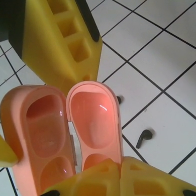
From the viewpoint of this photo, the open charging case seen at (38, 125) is 8.2cm away.
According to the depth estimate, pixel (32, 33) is 10.0cm from the camera.
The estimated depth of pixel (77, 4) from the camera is 9.8cm.
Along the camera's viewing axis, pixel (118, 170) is 7.8cm out.
